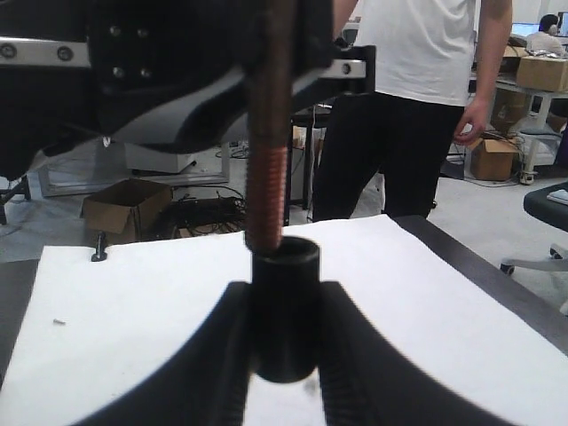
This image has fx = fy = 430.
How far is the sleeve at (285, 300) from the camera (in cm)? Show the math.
Real span ≈ 3.6 cm
Opposite edges: (281, 383), (289, 236)
Span in pixels = sqrt((289 - 281)^2 + (383 - 236)^2) = 147 px
Depth = focal length * real span / span in pixels = 430 * 3.6 / 147 = 10.5 cm
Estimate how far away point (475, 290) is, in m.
0.618
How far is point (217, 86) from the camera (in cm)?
10.4
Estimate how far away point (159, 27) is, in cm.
13.2
